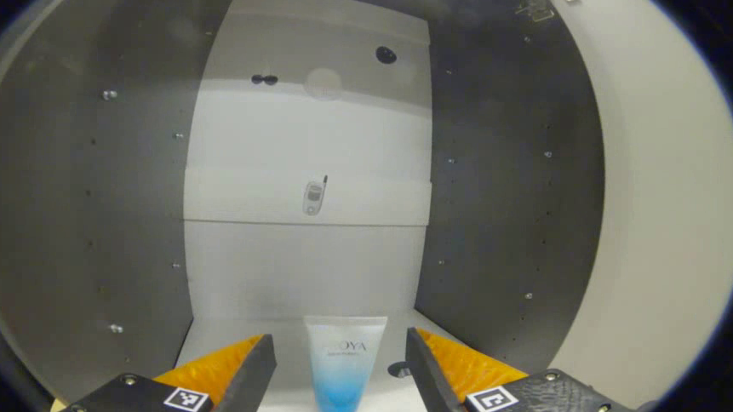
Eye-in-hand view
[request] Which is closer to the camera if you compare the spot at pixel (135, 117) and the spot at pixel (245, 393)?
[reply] Checking the spot at pixel (135, 117) against the spot at pixel (245, 393), the one with less depth is the spot at pixel (245, 393).
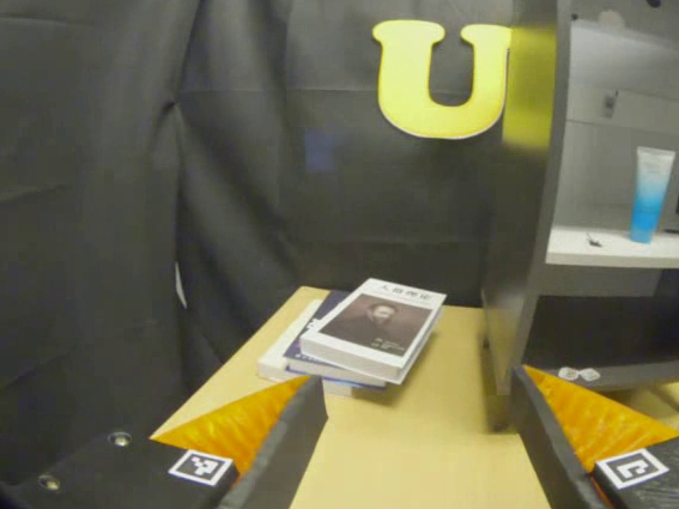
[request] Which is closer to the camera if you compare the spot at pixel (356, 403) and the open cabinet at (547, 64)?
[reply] Checking the spot at pixel (356, 403) against the open cabinet at (547, 64), the one with less depth is the open cabinet at (547, 64).
